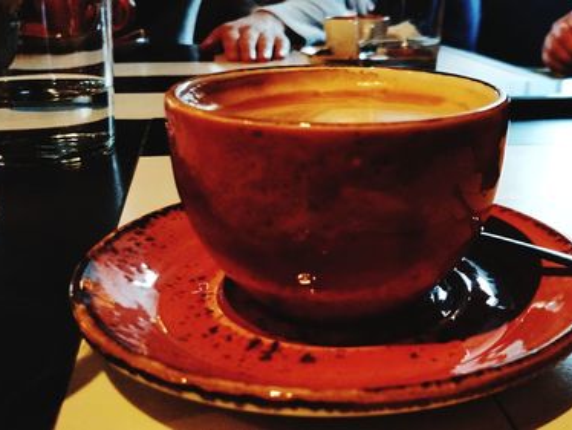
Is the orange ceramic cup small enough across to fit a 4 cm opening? no
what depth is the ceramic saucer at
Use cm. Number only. 33.6
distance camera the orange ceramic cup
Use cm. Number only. 33.5
